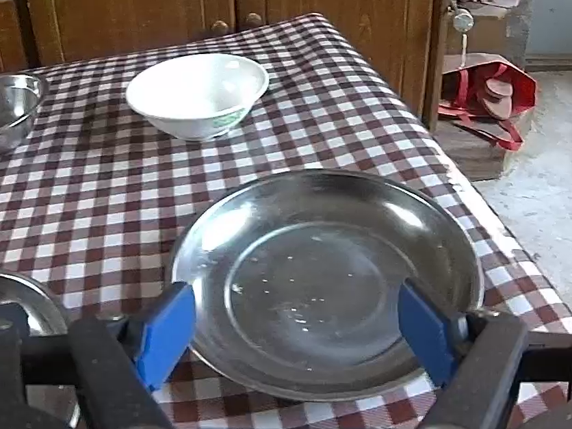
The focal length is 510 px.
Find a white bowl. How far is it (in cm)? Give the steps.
Pixel: (192, 97)
Edge pixels: (126, 97), (259, 97)
Apparent size = 259 − 126 = 133 px
True size ≈ 14.1 cm
Distance = focal length × true size / apparent size = 510 × 14.1 / 133 = 54.1 cm
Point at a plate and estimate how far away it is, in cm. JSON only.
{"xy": [295, 267], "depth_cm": 36.9}
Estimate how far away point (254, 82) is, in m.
0.542
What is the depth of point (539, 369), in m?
0.079
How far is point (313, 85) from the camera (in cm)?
60.4
